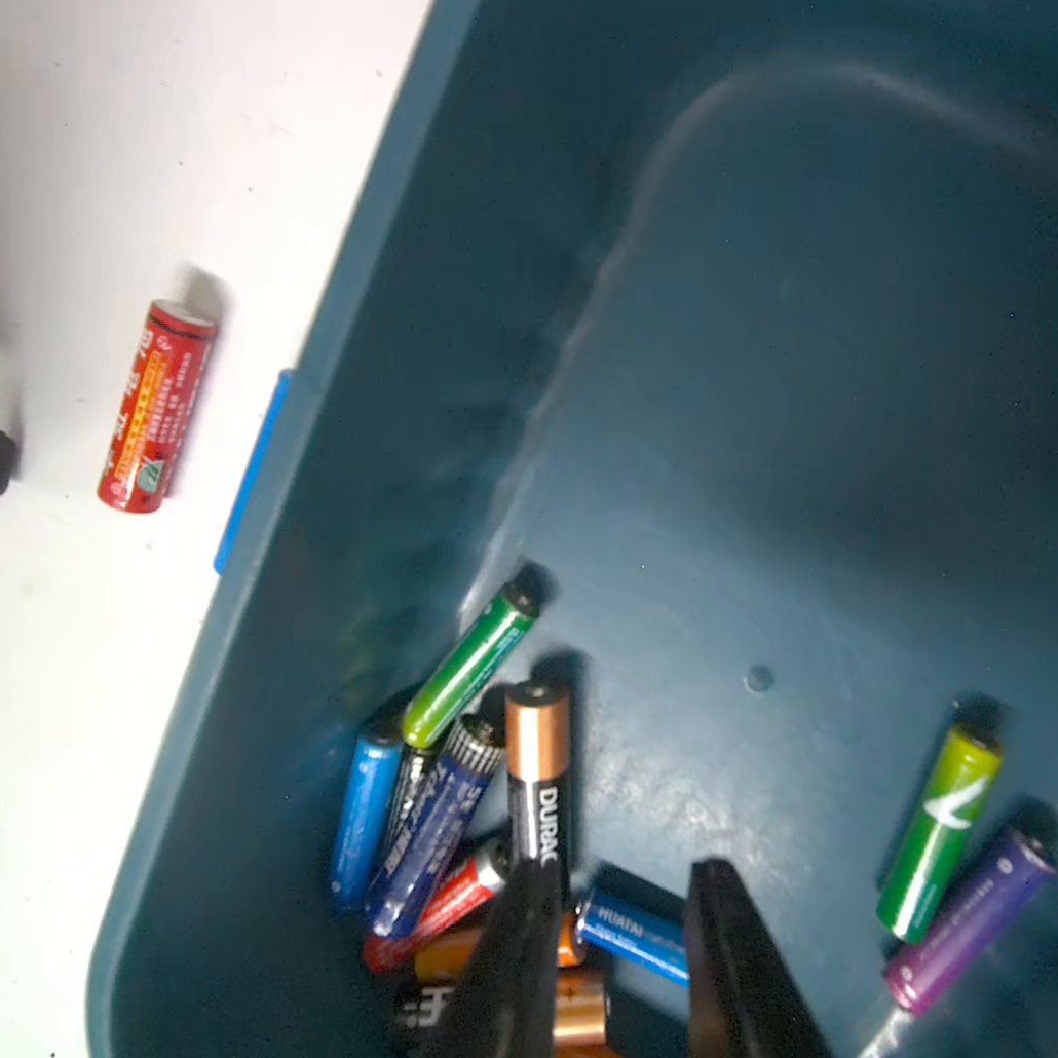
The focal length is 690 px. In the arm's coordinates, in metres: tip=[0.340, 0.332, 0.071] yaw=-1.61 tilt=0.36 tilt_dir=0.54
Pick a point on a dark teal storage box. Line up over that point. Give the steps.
Dark teal storage box: at (426, 211)
Spot straight below the gripper: (662, 705)
Gap right in the image ≈ -0.026 m
Gap up in the image ≈ 0.086 m
Image right, in the arm's axes = (cos(yaw), sin(yaw)) = (cos(-1.61), sin(-1.61)) = (-0.039, -0.999)
Image up, in the arm's axes = (-sin(yaw), cos(yaw)) = (0.999, -0.039)
Move = gap right * image right + gap up * image up = -0.026 * (-0.039, -0.999) + 0.086 * (0.999, -0.039) = (0.087, 0.023) m
Goal = tip + move = (0.340, 0.332) + (0.087, 0.023) = (0.427, 0.355) m
Length of the move = sqrt(0.087^2 + 0.023^2) = 0.090 m
Lined up already (within 0.02 m)? 0.090 >= 0.02, so no
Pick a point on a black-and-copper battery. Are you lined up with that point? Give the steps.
Black-and-copper battery: at (538, 777)
Spot straight below the gripper: (662, 705)
Gap right in the image ≈ -0.026 m
Gap up in the image ≈ -0.013 m
Image right, in the arm's axes = (cos(yaw), sin(yaw)) = (cos(-1.61), sin(-1.61)) = (-0.039, -0.999)
Image up, in the arm's axes = (-sin(yaw), cos(yaw)) = (0.999, -0.039)
Move = gap right * image right + gap up * image up = -0.026 * (-0.039, -0.999) + (-0.013) * (0.999, -0.039) = (-0.012, 0.026) m
Goal = tip + move = (0.340, 0.332) + (-0.012, 0.026) = (0.328, 0.358) m
Length of the move = sqrt((-0.012)^2 + 0.026^2) = 0.029 m
Lined up (within 0.02 m)? 0.029 >= 0.02, so no
